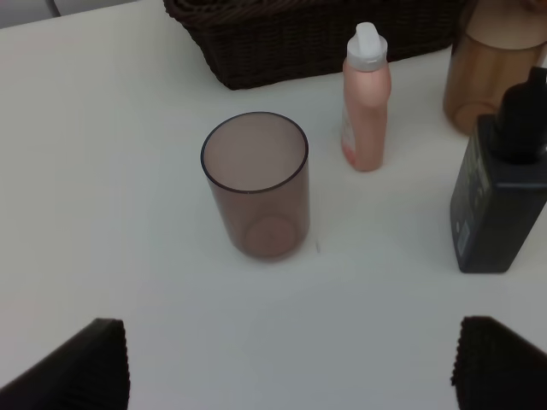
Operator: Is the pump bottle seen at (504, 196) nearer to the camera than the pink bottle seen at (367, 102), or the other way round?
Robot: The pump bottle.
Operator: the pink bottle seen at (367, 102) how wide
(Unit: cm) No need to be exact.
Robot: About 3 cm.
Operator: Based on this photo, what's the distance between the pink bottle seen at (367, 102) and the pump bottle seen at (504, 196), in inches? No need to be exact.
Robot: About 5 in.
